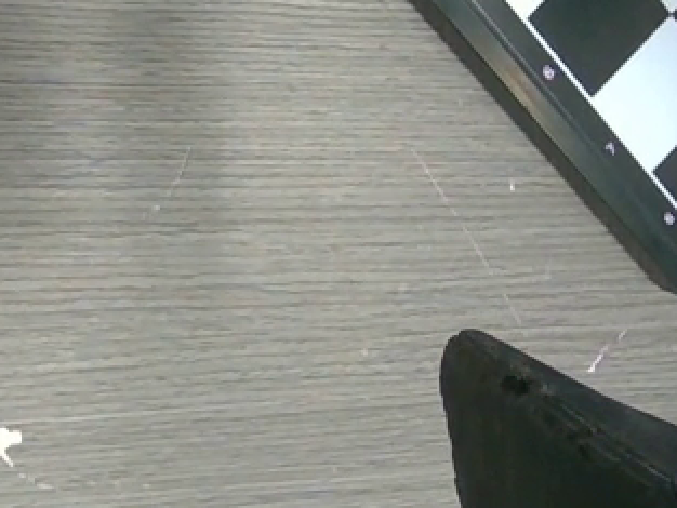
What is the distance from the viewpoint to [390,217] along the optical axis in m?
0.279

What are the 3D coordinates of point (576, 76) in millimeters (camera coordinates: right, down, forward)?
(63, -49, 269)

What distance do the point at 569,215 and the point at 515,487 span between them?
19.1 centimetres

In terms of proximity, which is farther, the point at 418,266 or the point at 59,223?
the point at 418,266

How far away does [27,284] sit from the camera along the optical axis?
9.59 inches

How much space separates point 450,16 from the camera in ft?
0.821

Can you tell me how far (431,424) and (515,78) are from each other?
11.2cm

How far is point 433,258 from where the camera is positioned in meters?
0.289

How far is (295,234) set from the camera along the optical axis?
0.883 feet

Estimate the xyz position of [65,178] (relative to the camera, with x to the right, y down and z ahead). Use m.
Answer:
(-0.072, -0.020, 0.239)

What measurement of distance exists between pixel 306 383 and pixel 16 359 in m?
0.087

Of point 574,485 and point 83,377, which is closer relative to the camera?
point 574,485

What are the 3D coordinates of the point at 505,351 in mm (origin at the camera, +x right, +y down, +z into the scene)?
(22, 13, 131)

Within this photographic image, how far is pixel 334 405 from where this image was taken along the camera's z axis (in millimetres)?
291

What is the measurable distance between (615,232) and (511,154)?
0.043 meters

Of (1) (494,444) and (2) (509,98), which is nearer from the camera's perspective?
(1) (494,444)

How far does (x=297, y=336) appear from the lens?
279 mm

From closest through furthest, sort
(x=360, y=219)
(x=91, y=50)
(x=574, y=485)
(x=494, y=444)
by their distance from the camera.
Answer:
(x=574, y=485)
(x=494, y=444)
(x=91, y=50)
(x=360, y=219)

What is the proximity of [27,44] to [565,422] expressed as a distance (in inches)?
6.76

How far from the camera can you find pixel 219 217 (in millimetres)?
259

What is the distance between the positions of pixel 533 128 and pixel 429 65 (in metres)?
0.034

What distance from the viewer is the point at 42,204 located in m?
0.239

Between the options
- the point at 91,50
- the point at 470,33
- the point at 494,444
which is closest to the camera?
the point at 494,444
